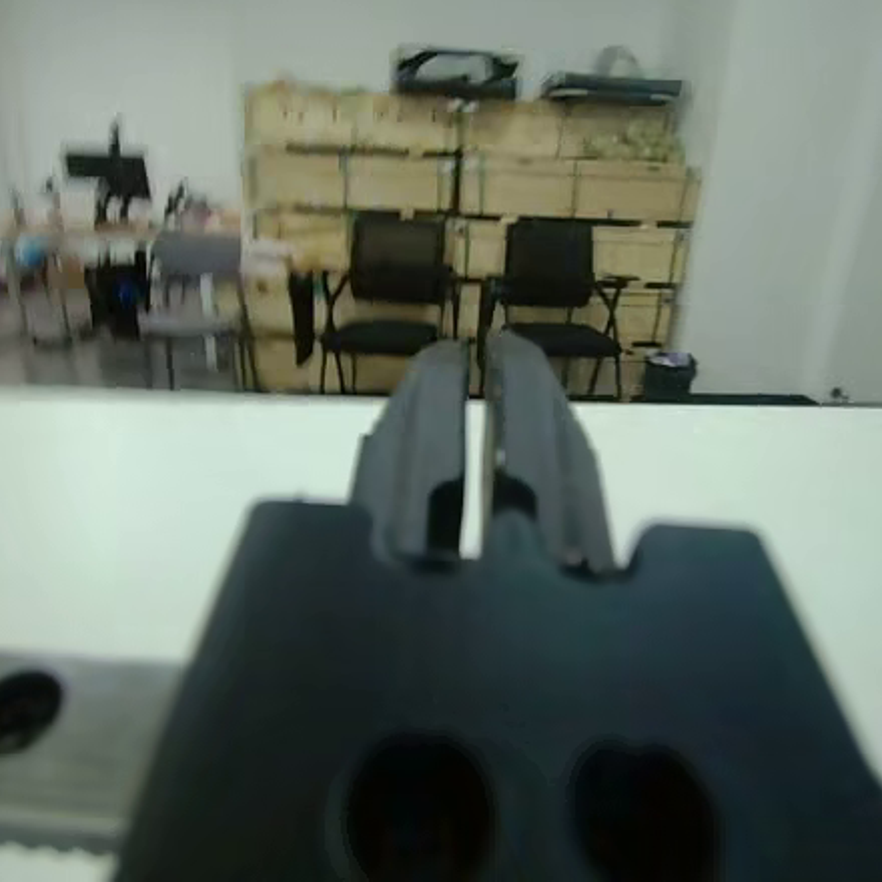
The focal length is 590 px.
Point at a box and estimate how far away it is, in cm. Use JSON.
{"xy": [498, 185], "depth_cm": 281.4}
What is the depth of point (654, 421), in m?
0.621
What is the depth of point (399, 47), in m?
2.782
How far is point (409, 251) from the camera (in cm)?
271.3
